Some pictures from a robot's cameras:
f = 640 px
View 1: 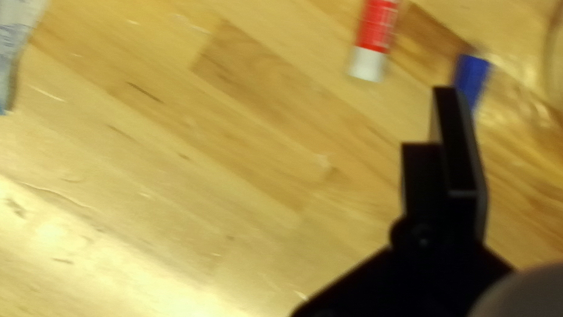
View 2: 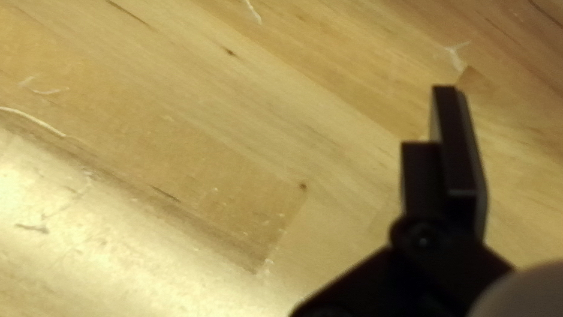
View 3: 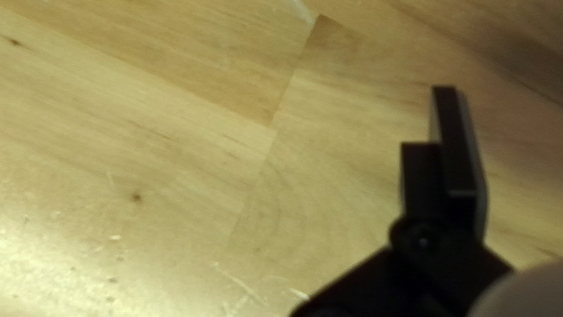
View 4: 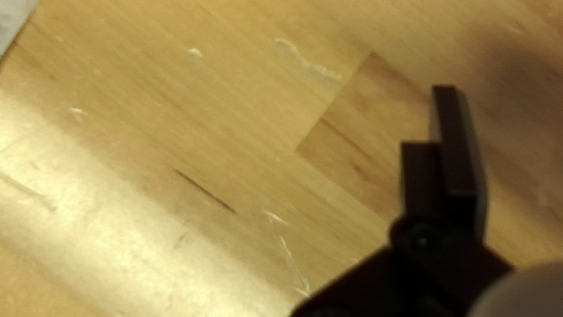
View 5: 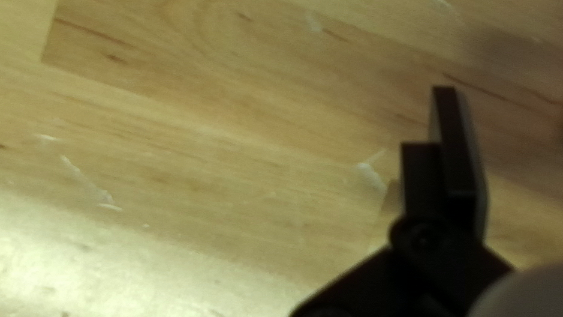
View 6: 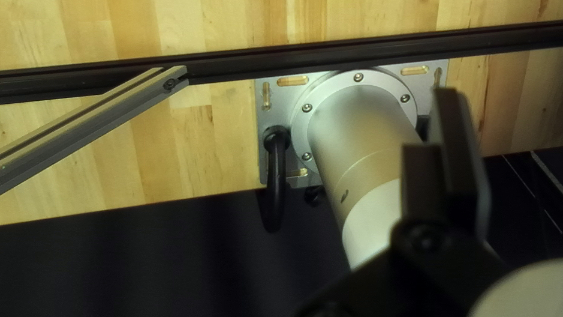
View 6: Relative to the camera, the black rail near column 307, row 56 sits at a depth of 22.5 inches.
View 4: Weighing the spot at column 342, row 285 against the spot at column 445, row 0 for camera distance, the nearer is the spot at column 342, row 285.
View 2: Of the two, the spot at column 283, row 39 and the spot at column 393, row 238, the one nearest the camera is the spot at column 393, row 238.
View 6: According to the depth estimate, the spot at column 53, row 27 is 20.7 inches from the camera.
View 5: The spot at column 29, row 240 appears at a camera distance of 7.1 inches.
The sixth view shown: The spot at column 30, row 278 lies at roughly 34.1 inches from the camera.
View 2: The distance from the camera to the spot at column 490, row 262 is 3.7 inches.
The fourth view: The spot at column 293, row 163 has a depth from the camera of 7.0 inches.
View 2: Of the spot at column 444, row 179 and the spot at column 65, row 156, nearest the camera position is the spot at column 444, row 179.
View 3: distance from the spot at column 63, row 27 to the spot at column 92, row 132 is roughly 1.2 inches
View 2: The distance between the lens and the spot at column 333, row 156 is 8.9 inches.
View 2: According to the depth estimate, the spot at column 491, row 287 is 3.1 inches from the camera.
